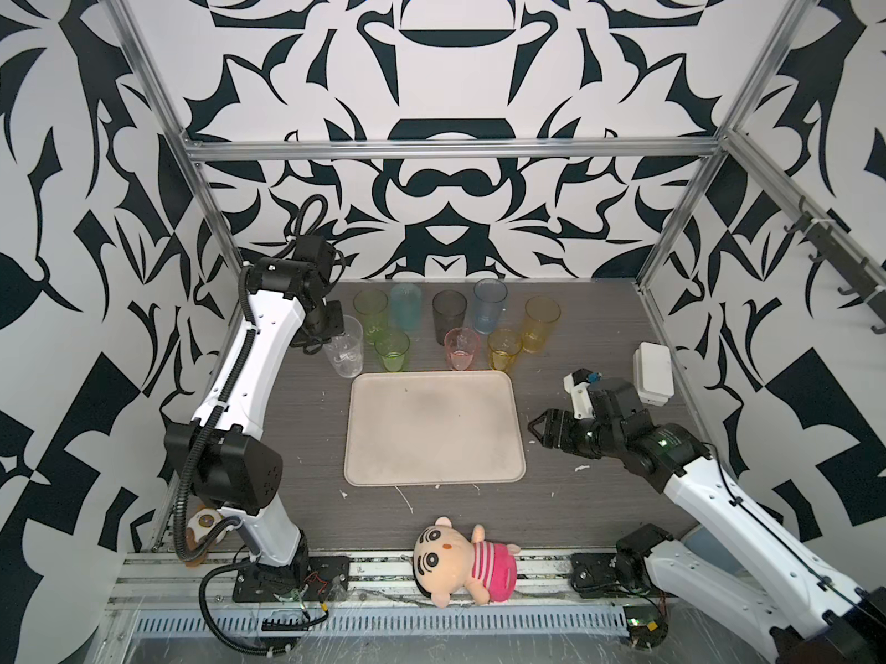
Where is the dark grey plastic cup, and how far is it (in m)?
(449, 306), 1.015 m
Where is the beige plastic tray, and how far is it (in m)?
(432, 427), 0.941 m
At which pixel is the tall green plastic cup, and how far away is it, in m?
(371, 305), 1.001 m
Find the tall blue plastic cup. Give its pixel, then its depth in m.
(489, 293), 1.043 m
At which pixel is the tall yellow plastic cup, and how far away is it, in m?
(541, 313), 0.989 m
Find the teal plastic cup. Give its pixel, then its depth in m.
(405, 297), 1.105 m
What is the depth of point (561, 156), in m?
0.999
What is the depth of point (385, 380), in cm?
102.1
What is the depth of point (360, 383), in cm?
100.9
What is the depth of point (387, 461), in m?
0.896
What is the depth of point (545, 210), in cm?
112.3
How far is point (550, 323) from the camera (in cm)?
100.5
